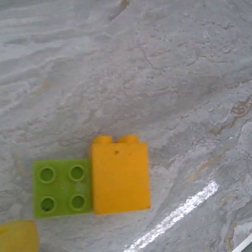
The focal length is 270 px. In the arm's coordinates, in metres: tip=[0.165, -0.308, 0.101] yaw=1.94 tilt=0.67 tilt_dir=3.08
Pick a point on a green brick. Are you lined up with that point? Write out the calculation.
Green brick: at (63, 187)
Going straight down, the gripper lands at: (114, 214)
Error right in the picture: about -0.027 m
Error up in the picture: about 0.015 m
Picture right, in the arm's axes = (cos(yaw), sin(yaw)) = (cos(1.94), sin(1.94)) = (-0.361, 0.933)
Picture up, in the arm's axes = (-sin(yaw), cos(yaw)) = (-0.933, -0.361)
Move = error right * picture right + error up * picture up = -0.027 * (-0.361, 0.933) + 0.015 * (-0.933, -0.361) = (-0.004, -0.031) m
Target = tip + move = (0.165, -0.308) + (-0.004, -0.031) = (0.161, -0.339) m
Length of the move = sqrt((-0.004)^2 + (-0.031)^2) = 0.031 m
Lined up (within 0.02 m)? 0.031 >= 0.02, so no
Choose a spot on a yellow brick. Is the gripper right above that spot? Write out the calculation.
Yellow brick: at (120, 175)
Going straight down, the gripper lands at: (114, 214)
Error right in the picture: about 0.003 m
Error up in the picture: about 0.021 m
Picture right, in the arm's axes = (cos(yaw), sin(yaw)) = (cos(1.94), sin(1.94)) = (-0.361, 0.933)
Picture up, in the arm's axes = (-sin(yaw), cos(yaw)) = (-0.933, -0.361)
Move = error right * picture right + error up * picture up = 0.003 * (-0.361, 0.933) + 0.021 * (-0.933, -0.361) = (-0.021, -0.005) m
Target = tip + move = (0.165, -0.308) + (-0.021, -0.005) = (0.144, -0.313) m
Length of the move = sqrt((-0.021)^2 + (-0.005)^2) = 0.022 m
Lined up (within 0.02 m)? 0.022 >= 0.02, so no
